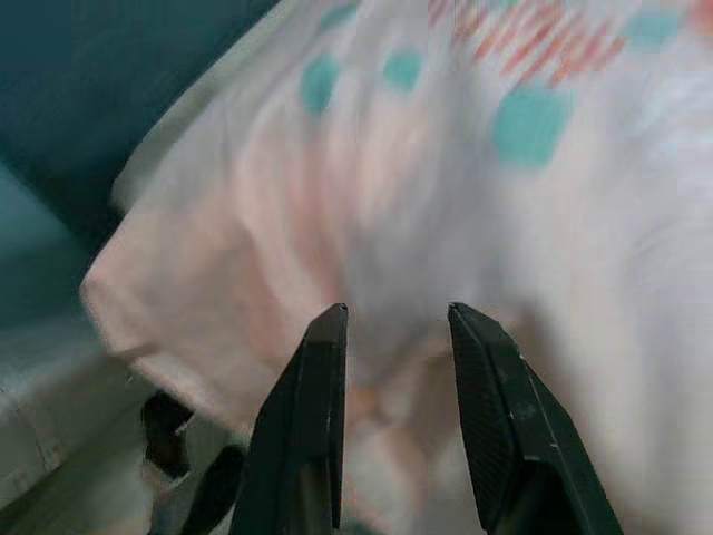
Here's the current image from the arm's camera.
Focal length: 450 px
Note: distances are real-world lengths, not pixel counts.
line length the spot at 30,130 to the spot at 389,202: 44.7 cm
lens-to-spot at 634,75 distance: 13.0 cm
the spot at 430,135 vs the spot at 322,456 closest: The spot at 322,456
